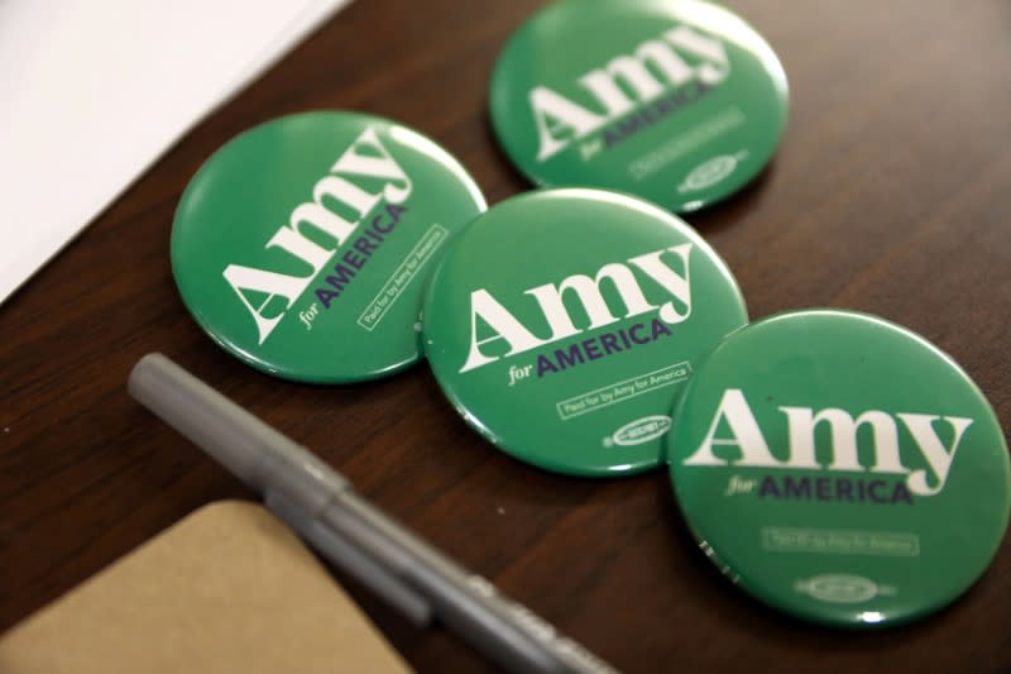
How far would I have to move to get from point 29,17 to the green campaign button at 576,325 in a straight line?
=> approx 5.3 in
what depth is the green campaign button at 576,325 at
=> Looks like 11.4 in.
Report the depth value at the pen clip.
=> Approximately 10.5 in.
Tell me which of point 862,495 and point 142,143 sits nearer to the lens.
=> Point 862,495 is closer to the camera.
